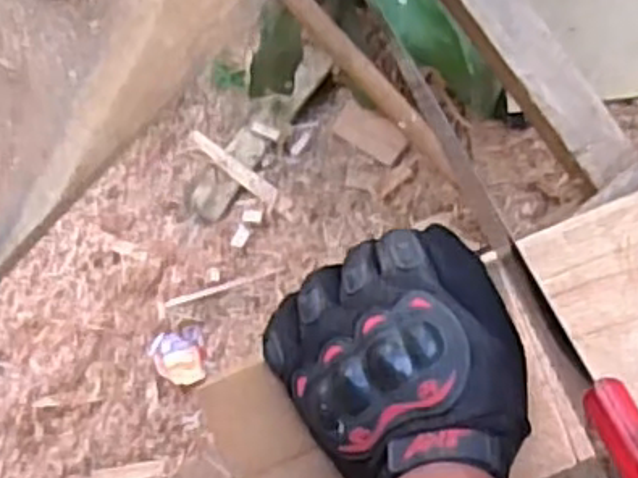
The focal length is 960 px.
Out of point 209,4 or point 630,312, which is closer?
point 630,312

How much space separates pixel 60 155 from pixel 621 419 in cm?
36.5

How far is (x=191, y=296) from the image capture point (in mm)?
1391

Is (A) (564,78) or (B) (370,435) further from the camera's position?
(A) (564,78)

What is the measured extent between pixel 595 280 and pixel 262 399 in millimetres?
183

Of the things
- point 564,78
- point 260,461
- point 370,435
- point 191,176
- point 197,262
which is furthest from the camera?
point 191,176

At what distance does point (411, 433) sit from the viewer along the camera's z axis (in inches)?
17.60

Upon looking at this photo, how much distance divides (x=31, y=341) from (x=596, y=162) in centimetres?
104.0

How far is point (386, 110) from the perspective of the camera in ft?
3.95

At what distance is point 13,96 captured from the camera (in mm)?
587

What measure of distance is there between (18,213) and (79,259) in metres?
0.94

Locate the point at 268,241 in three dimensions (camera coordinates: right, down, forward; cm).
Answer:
(-7.0, 0.4, 140.6)

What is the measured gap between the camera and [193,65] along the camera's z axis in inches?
23.09

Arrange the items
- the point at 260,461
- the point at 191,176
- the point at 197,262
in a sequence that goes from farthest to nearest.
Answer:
1. the point at 191,176
2. the point at 197,262
3. the point at 260,461

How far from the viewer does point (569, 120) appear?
572 millimetres

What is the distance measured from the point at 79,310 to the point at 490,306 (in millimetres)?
1058

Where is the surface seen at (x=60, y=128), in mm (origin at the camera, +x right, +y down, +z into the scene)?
(-148, -63, 580)

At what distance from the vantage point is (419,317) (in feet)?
1.48

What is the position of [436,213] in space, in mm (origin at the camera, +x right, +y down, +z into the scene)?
(160, -34, 1288)

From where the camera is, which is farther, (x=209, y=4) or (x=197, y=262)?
(x=197, y=262)

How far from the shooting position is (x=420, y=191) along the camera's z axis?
52.47 inches

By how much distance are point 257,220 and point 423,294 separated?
978 mm

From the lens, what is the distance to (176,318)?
4.529 ft
